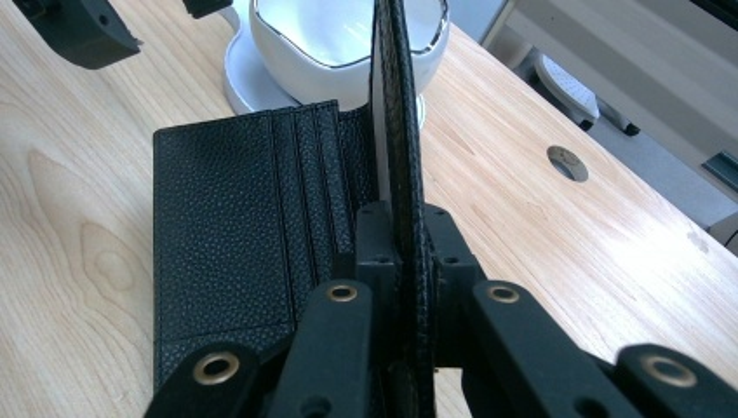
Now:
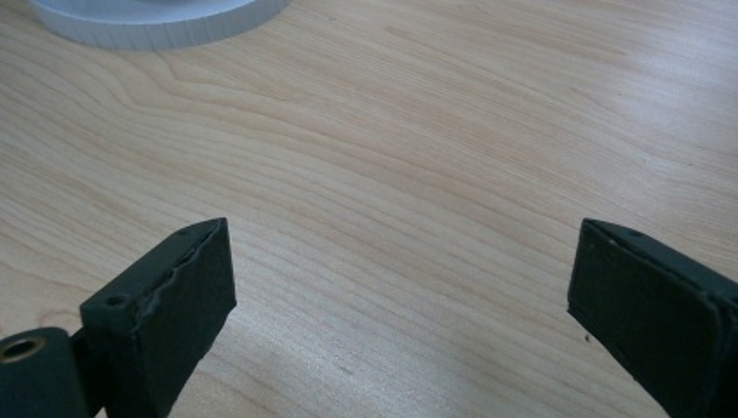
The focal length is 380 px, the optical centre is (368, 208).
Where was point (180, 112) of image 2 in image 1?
hidden
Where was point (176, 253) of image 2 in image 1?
on the gripper
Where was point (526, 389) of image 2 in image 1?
out of view
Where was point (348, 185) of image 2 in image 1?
hidden
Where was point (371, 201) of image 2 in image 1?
hidden
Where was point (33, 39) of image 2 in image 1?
[220, 113]
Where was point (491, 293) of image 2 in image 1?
out of view
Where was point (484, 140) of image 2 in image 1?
hidden
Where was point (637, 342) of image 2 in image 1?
on the gripper
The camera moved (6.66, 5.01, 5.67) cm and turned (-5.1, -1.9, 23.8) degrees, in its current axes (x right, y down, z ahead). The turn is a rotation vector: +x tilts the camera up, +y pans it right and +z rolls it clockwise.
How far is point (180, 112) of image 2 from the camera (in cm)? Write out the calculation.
Match in image 1: hidden, so can't triangulate
Estimated depth ≈ 18.2 cm
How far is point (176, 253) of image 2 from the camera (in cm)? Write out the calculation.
Match in image 1: it moves with the camera, so can't triangulate
Estimated depth ≈ 7.2 cm
